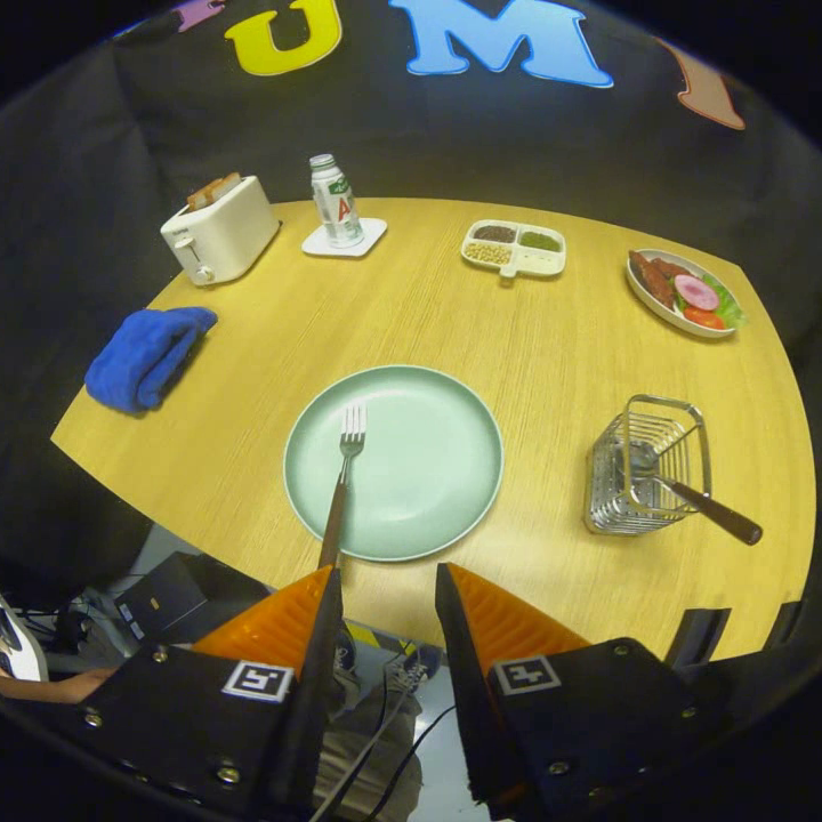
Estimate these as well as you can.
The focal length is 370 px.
nearer the camera, the blue cloth or the bottle: the blue cloth
the divided tray camera distance: 48.9 cm
camera-to-fork distance: 32.2 cm
deeper object, the coaster vs the plate: the coaster
the table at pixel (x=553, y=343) vs the toaster closest: the table
the plate breadth: 20.4 cm
